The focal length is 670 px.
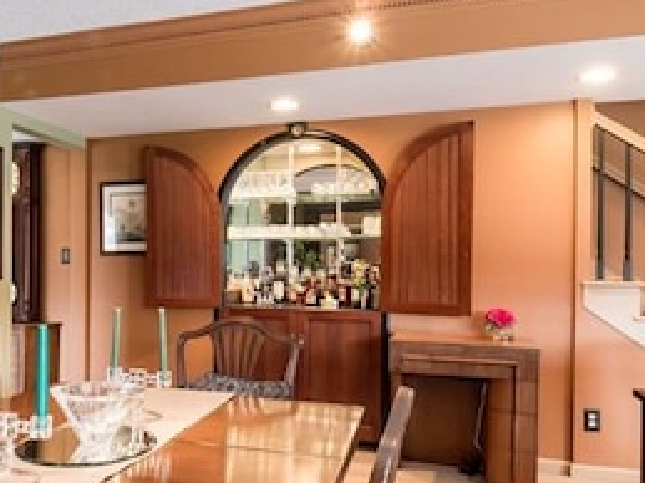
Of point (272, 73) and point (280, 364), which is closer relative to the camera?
point (272, 73)

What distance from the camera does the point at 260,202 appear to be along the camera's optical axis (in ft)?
16.1

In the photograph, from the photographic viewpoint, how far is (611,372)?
433cm

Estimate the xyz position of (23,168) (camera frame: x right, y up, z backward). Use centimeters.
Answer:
(-250, 62, -522)

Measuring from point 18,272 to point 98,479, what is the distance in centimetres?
434

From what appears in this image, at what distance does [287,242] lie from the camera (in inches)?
193

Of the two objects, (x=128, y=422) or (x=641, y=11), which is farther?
(x=641, y=11)

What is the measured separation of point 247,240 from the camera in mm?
4899

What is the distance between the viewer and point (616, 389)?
14.2 feet

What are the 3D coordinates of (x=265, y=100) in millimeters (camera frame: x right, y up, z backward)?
(-375, 825, -4028)

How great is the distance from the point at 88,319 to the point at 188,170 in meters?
1.47

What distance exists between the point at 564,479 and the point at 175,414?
3052 millimetres

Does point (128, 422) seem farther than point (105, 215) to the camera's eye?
No

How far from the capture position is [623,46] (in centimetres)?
337

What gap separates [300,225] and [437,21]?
1889mm

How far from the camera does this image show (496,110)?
4496 millimetres

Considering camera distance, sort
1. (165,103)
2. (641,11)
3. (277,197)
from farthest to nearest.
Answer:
1. (277,197)
2. (165,103)
3. (641,11)

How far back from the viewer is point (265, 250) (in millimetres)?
4928

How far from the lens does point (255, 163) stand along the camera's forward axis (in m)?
4.84

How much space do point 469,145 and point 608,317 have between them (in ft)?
4.18

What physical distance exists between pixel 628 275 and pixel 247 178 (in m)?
2.43

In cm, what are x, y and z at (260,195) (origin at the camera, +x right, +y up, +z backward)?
(-49, 33, -488)

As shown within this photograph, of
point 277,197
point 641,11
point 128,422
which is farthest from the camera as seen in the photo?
point 277,197
